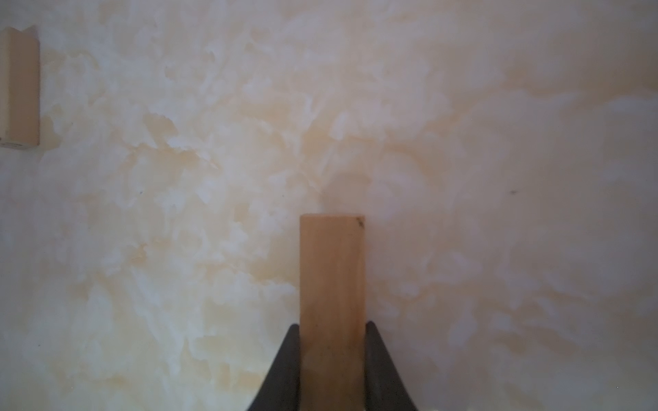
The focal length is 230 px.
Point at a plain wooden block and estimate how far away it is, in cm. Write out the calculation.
Position in the image: (327, 338)
Edges: (300, 312), (365, 312)
Span in pixels = 365 - 300 = 65 px
True span ≈ 2.3 cm
Depth = focal length · true span / span in pixels = 230 · 2.3 / 65 = 8.1 cm
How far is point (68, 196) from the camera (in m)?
0.16
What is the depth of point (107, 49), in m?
0.15
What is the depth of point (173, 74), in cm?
13.3
